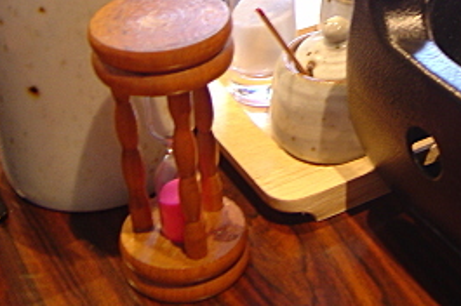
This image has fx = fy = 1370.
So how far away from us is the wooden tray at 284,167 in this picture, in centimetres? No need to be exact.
Close to 71 cm.
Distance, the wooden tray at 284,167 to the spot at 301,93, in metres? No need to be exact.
About 0.04 m apart.
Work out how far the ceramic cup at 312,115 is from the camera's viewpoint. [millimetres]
That's 703 mm.
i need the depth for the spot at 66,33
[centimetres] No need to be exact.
The spot at 66,33 sits about 65 cm away.
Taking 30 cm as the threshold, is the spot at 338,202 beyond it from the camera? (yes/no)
Yes.
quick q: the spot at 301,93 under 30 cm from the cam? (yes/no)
No.
